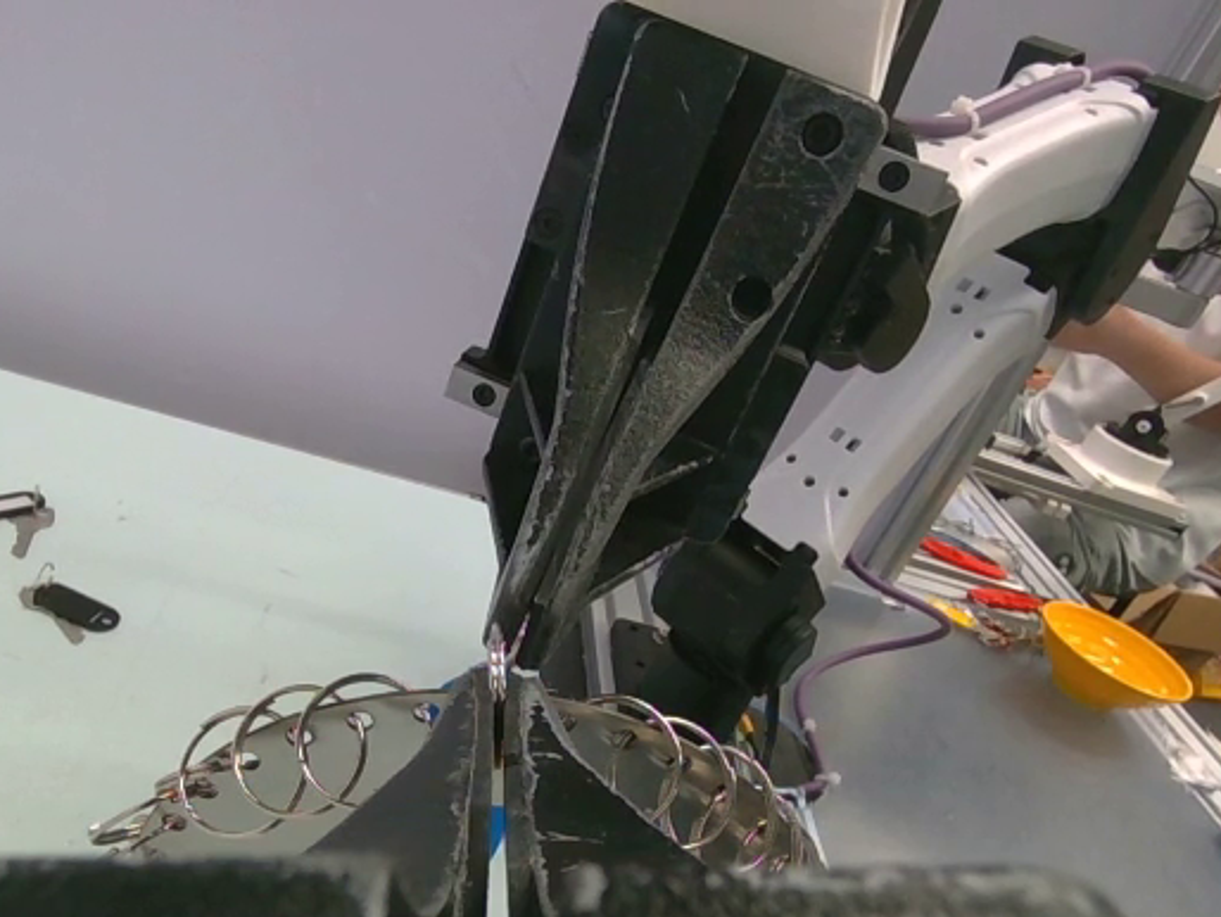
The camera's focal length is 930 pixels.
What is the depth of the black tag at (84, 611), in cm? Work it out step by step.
True span ≈ 5.0 cm
Opposite edges: (36, 589), (115, 626)
Span in the image = sqrt((115 - 36)^2 + (626 - 589)^2) = 87 px
Depth = focal length * true span / span in the image = 930 * 5.0 / 87 = 53.4 cm
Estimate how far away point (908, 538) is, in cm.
82.7
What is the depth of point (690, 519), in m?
0.218
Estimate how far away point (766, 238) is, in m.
0.180
